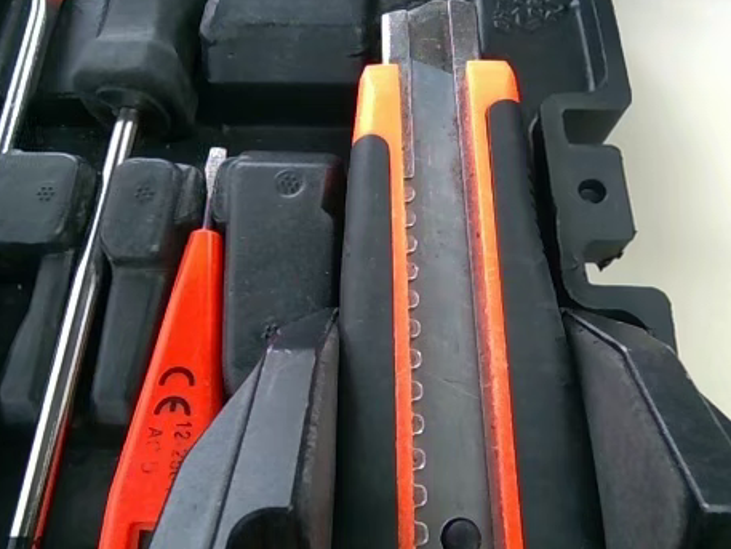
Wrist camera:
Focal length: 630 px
pixel (x=203, y=117) ↔ the slim red screwdriver @ (x=152, y=456) distance - 7.8 cm
measured depth of the slim red screwdriver @ (x=152, y=456) - 9.9 cm
larger camera distance pixel (x=679, y=421) or pixel (x=203, y=117) - pixel (x=203, y=117)
pixel (x=584, y=540)/pixel (x=210, y=103) closer to camera - pixel (x=584, y=540)
